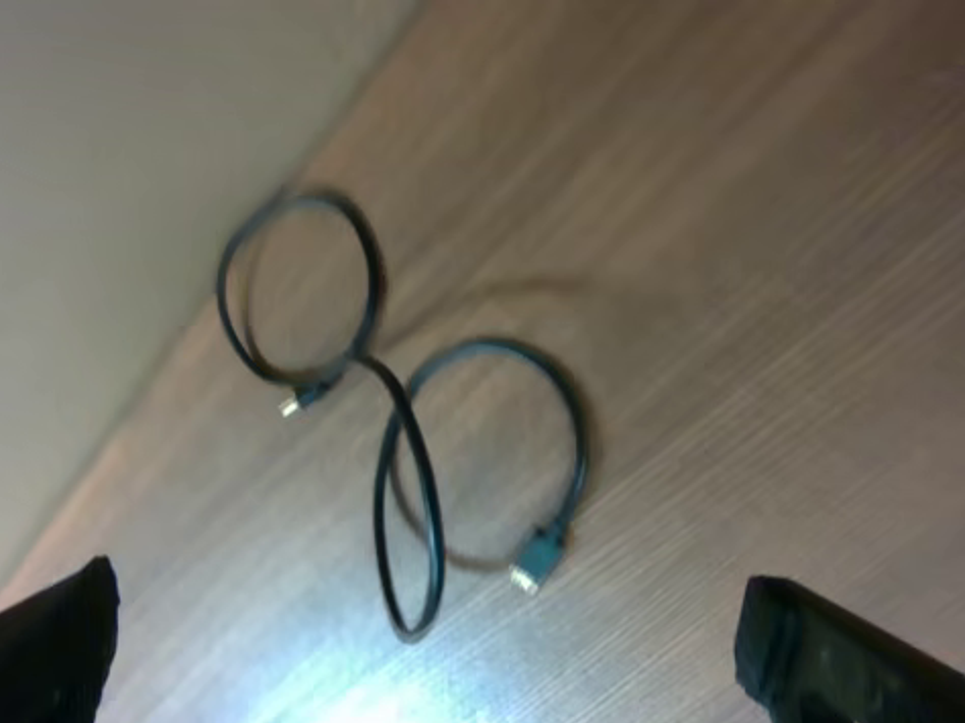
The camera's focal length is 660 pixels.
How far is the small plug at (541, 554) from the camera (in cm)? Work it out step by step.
Physical size ≈ 2.7 cm
Edge pixels: (521, 587), (553, 535)
Size in the image = √((553 − 521)² + (587 − 535)²) = 61 px
Depth = focal length × physical size ÷ size in the image = 660 × 2.7 ÷ 61 = 29.2 cm
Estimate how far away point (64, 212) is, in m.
0.321
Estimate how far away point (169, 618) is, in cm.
39.4
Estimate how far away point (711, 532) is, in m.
0.249
